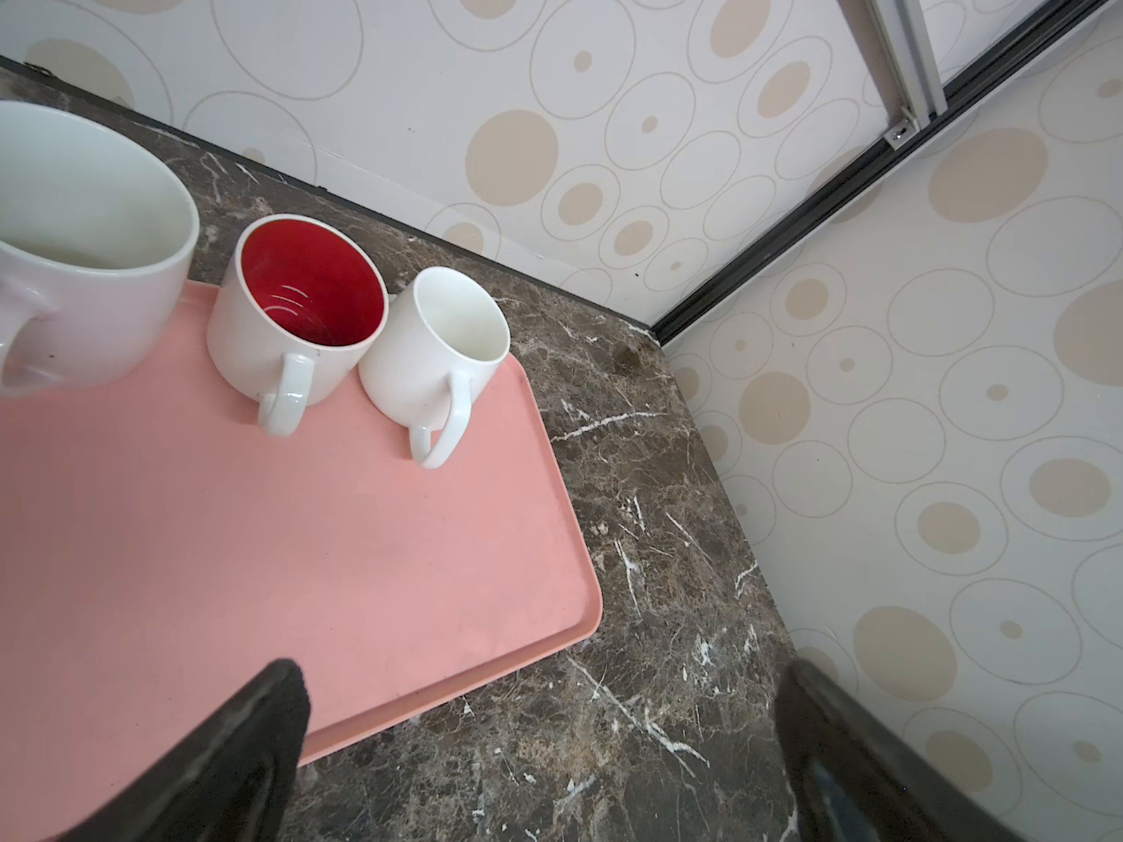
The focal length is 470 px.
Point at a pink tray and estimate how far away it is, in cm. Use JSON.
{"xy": [126, 548], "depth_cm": 22.6}
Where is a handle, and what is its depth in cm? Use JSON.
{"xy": [286, 401], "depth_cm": 25.2}
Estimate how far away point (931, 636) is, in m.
0.573
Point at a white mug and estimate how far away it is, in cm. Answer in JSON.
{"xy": [61, 215], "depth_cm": 21.7}
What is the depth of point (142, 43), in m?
0.344
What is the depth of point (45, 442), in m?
0.225
